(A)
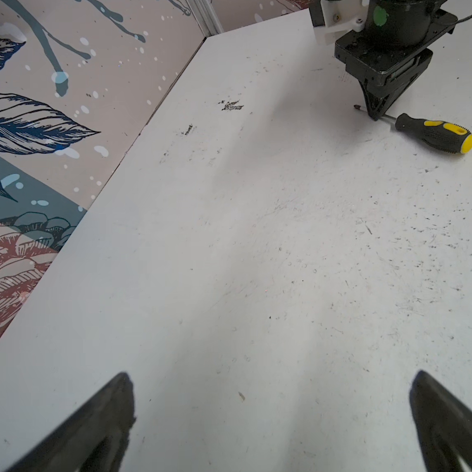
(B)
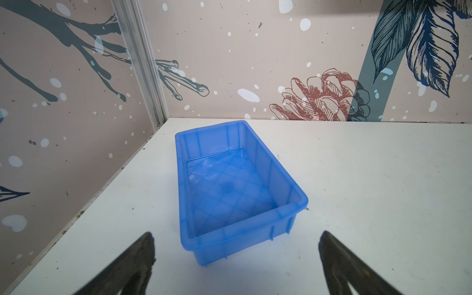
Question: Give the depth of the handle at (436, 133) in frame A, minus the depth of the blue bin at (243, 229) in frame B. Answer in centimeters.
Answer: 13.5 centimeters

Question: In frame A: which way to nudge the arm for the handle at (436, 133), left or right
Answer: Right

